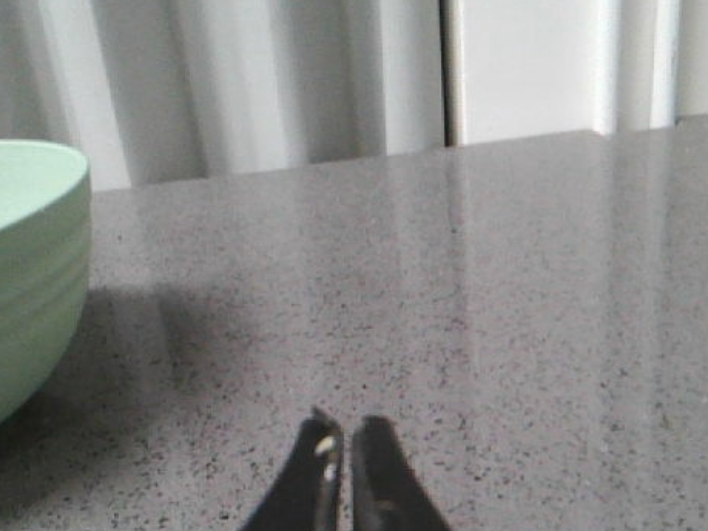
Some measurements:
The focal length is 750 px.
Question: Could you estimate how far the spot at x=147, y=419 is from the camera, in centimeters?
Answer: 30.3

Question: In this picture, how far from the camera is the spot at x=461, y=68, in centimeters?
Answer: 62.2

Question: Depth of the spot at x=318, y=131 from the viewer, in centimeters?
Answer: 65.1

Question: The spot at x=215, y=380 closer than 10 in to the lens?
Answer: no

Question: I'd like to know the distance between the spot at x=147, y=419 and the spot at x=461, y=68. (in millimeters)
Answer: 426

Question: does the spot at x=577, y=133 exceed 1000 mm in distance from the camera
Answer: no

